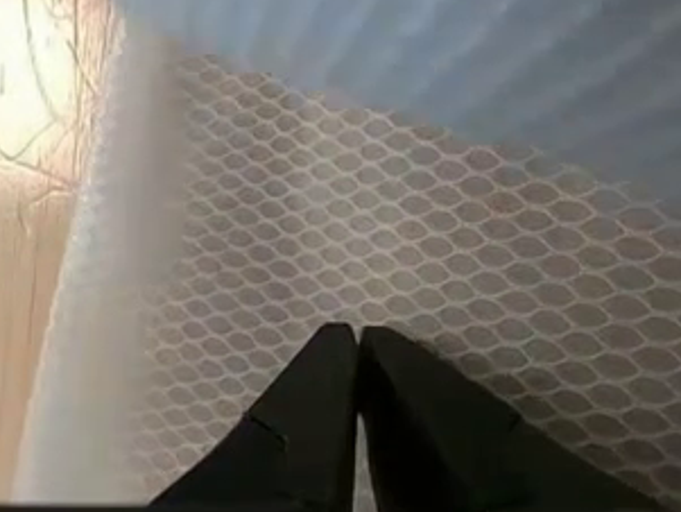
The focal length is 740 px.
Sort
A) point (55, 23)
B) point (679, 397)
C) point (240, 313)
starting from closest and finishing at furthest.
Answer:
point (679, 397) < point (240, 313) < point (55, 23)

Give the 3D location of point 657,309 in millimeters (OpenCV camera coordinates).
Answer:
(37, 6, 88)

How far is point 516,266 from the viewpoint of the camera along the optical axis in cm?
9.6

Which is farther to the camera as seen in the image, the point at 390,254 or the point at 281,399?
the point at 390,254

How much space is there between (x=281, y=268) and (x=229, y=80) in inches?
1.34

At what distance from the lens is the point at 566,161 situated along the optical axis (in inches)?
3.71

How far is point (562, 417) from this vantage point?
93 millimetres

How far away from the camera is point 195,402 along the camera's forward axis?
123mm

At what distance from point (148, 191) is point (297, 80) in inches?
1.42

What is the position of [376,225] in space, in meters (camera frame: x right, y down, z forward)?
(0.005, -0.004, 0.107)

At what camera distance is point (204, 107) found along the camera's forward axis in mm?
125

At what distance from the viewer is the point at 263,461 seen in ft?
0.213

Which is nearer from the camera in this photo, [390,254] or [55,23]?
[390,254]

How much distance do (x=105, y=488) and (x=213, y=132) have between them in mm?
69

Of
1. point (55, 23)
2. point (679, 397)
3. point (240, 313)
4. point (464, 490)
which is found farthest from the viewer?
point (55, 23)

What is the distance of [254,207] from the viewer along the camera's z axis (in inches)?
4.65

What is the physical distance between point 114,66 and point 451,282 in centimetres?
8.1

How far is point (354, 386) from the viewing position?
0.281ft

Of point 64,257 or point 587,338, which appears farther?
point 64,257

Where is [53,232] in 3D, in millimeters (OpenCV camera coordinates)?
(-59, -5, 146)

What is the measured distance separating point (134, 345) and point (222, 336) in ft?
0.068

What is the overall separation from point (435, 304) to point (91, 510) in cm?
7.3

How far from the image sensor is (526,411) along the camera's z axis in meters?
0.096
